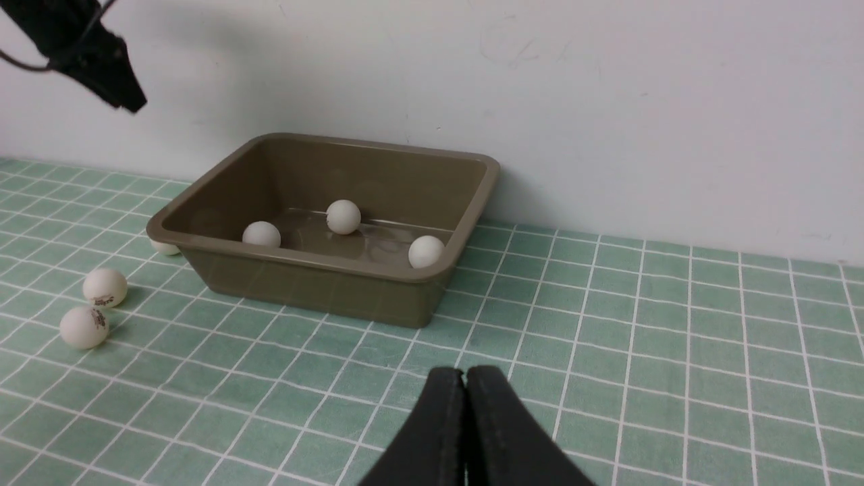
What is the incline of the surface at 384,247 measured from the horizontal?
about 1 degree
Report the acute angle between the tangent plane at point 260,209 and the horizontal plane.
about 81 degrees
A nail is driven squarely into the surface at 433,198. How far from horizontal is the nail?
about 4 degrees
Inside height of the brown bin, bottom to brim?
about 9.2 cm
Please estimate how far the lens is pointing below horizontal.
about 34 degrees
